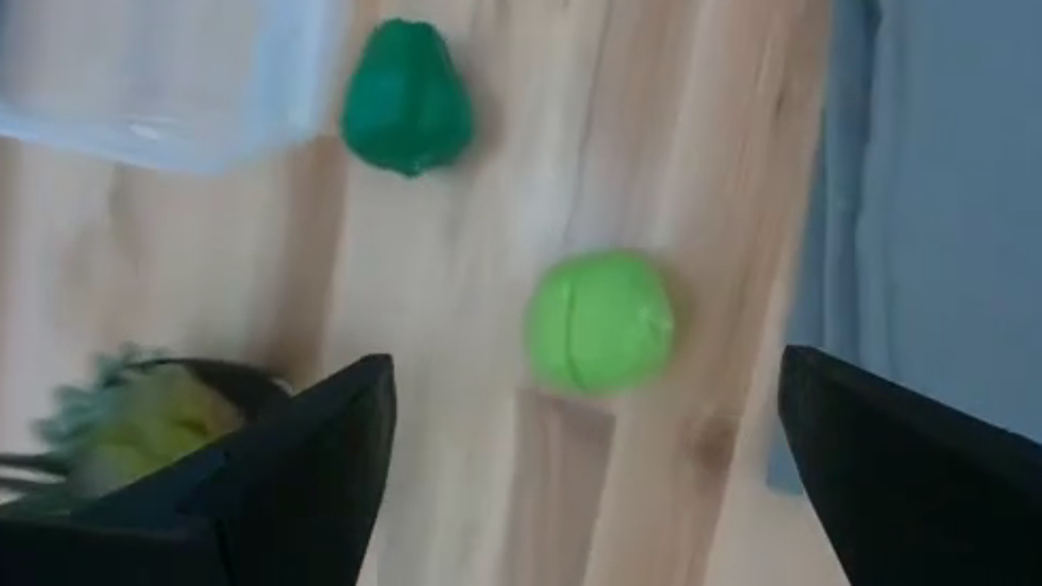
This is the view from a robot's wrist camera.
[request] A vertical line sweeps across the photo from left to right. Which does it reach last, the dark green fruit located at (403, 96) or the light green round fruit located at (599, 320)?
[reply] the light green round fruit
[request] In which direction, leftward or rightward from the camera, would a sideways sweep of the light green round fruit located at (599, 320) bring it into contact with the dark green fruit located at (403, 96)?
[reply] leftward
